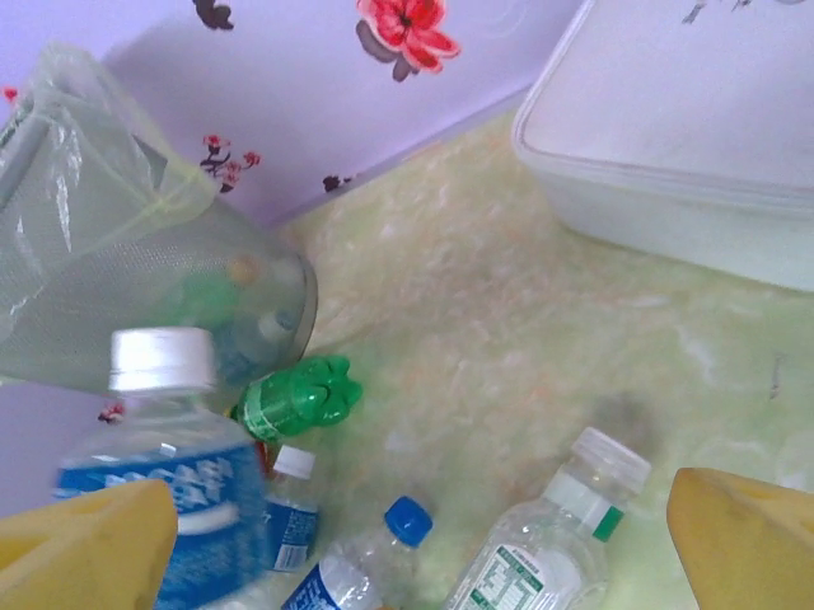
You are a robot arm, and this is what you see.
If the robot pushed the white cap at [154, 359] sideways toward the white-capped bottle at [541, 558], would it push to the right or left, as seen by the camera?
right
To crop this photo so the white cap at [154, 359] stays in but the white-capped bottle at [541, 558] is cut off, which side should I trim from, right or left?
right
